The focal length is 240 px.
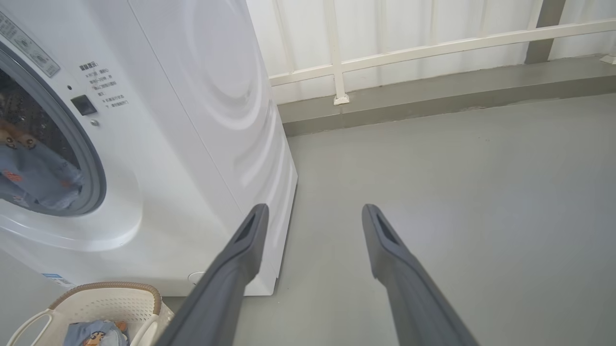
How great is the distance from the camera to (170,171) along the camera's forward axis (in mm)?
292

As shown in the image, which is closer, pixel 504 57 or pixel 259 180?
pixel 259 180

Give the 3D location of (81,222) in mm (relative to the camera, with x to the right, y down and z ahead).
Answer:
(-411, 92, 415)

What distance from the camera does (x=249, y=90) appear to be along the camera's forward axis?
0.493 m

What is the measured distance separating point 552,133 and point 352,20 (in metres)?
0.773

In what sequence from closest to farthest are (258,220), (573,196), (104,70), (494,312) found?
1. (258,220)
2. (104,70)
3. (494,312)
4. (573,196)

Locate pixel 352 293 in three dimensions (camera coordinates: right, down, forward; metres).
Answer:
(0.090, 0.246, 0.478)

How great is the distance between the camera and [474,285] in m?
0.432

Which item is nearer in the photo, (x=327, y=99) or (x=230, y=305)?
(x=230, y=305)

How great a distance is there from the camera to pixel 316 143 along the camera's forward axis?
3.245 ft

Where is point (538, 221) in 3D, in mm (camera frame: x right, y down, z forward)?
(502, 107, 497)

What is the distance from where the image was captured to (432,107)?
0.935 m

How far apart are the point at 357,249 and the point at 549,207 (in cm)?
44.4

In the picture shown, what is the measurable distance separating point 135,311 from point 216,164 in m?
0.428

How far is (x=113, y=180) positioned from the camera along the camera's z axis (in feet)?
1.115

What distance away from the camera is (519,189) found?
573mm

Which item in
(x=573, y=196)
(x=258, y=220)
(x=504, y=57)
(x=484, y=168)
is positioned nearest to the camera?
(x=258, y=220)

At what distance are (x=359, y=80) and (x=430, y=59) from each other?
0.320 m

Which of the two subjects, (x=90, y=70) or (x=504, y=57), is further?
(x=504, y=57)

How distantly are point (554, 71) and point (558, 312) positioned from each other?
978mm

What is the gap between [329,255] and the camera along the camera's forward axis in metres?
0.560

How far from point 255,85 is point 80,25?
1.146 ft

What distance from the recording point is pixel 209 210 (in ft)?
1.087
